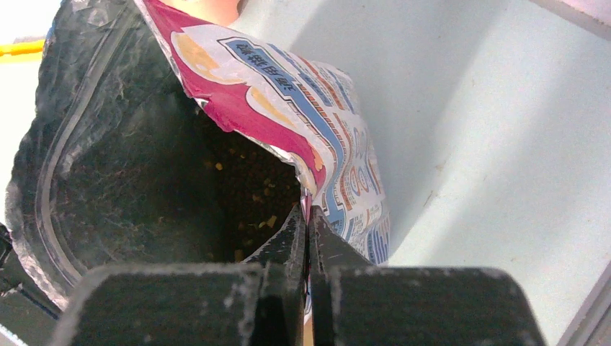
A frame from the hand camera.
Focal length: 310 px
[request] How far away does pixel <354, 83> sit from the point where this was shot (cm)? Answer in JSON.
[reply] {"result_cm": 45.2}
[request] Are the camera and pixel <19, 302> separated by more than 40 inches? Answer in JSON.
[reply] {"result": false}
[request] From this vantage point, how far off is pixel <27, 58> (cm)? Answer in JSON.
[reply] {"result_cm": 49.6}
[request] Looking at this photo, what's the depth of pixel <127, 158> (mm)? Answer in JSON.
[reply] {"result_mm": 225}
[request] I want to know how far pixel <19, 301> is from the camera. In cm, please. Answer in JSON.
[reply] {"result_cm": 47.6}
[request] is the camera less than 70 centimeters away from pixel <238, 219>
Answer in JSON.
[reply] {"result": true}
